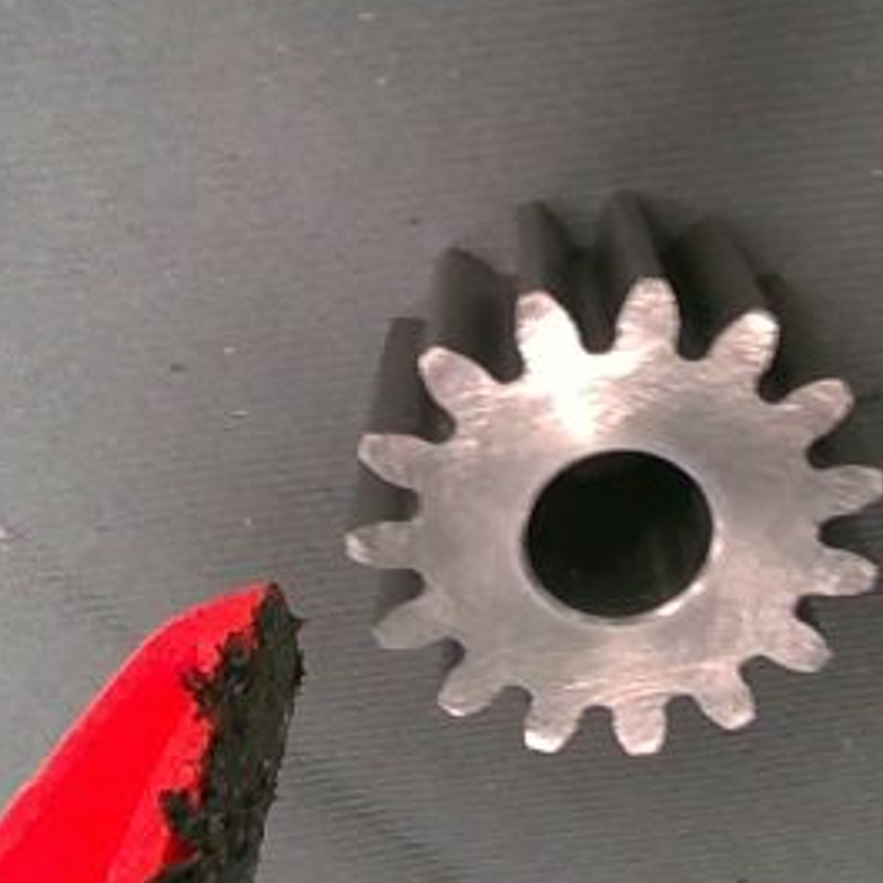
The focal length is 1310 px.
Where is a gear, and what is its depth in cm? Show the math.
Location: (613, 543)
Opposite edges: (436, 293), (741, 675)
Apparent size = sqrt((741 - 436)^2 + (675 - 293)^2) = 489 px
Real size ≈ 4.0 cm
Depth = focal length * real size / apparent size = 1310 * 4.0 / 489 = 10.7 cm
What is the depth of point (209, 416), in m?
0.121
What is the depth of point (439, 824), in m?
0.141
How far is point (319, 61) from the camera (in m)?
0.110
